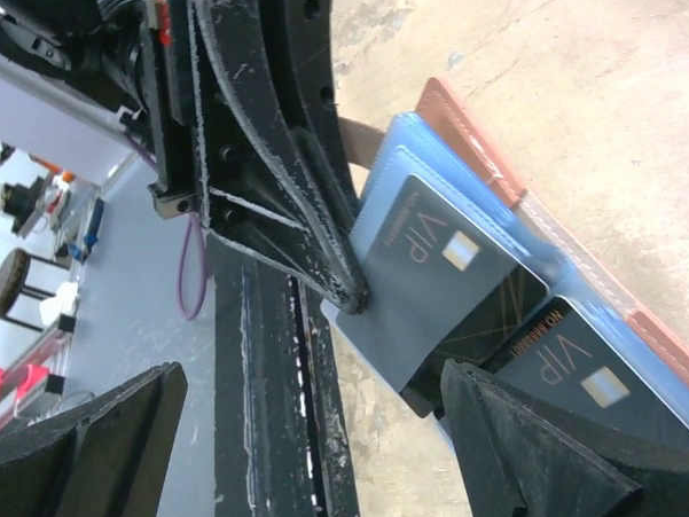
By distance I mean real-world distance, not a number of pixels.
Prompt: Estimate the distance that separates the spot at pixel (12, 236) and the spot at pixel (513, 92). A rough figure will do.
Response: 120 inches

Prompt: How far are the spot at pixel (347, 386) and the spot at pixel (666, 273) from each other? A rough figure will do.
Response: 8 inches

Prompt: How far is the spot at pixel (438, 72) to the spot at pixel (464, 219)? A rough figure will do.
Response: 12 inches

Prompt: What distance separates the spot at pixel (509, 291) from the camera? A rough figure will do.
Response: 6 inches

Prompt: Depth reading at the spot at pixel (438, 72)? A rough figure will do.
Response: 17 inches

